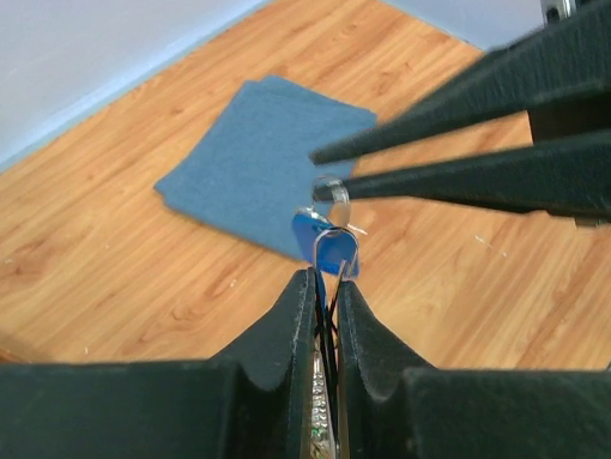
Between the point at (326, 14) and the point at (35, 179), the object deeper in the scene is the point at (326, 14).
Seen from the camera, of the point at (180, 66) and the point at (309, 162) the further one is the point at (180, 66).
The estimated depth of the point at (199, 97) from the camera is 69 cm.
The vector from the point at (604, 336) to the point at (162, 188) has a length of 53 cm.
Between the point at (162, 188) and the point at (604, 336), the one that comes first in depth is the point at (604, 336).
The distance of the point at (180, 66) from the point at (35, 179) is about 27 cm.
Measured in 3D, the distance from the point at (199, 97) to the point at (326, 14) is 27 cm.
